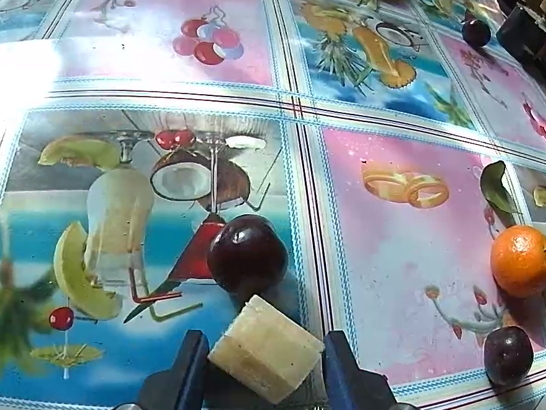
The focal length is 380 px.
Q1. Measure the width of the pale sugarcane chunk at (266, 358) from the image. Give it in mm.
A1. Around 27 millimeters, I'd say.

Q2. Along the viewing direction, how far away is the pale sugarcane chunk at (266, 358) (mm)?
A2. The depth is 107 millimeters.

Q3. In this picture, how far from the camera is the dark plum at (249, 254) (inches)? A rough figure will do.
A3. 5 inches or so.

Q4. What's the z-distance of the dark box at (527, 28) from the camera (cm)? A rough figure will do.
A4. Estimated at 29 centimeters.

